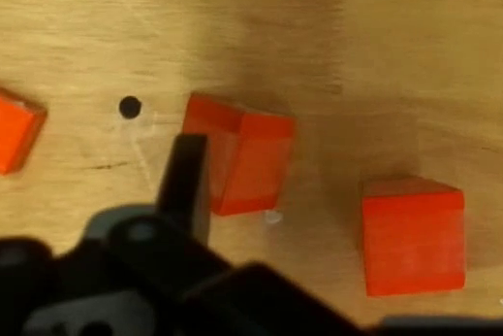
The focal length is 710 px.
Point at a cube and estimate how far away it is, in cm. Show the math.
Position in the image: (413, 206)
Endpoints: (412, 177), (415, 292)
Size in pixels = √((415 − 412)² + (292 − 177)²) = 115 px
Real size ≈ 4.5 cm
Distance from the camera = focal length × real size ÷ size in pixels = 710 × 4.5 ÷ 115 = 27.8 cm
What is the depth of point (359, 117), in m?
0.30
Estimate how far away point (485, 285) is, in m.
0.31
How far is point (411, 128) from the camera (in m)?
0.31
